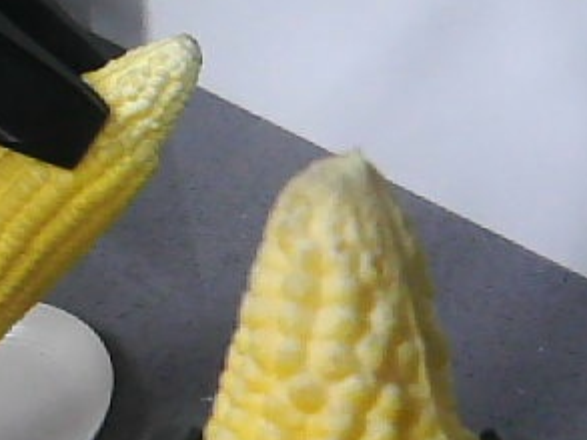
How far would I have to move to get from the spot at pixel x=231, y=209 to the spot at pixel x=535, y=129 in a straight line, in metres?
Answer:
The real-world distance between the spot at pixel x=231, y=209 and the spot at pixel x=535, y=129 is approximately 0.268 m.
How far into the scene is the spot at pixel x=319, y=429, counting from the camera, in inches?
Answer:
The depth of the spot at pixel x=319, y=429 is 3.9 in.
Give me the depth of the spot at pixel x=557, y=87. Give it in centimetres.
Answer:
Measured from the camera, the spot at pixel x=557, y=87 is 70.7 cm away.
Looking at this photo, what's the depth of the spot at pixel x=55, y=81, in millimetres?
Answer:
Seen from the camera, the spot at pixel x=55, y=81 lies at a depth of 278 mm.
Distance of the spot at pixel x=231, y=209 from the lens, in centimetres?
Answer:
The depth of the spot at pixel x=231, y=209 is 85.4 cm.
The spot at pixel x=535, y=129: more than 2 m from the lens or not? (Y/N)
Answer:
N
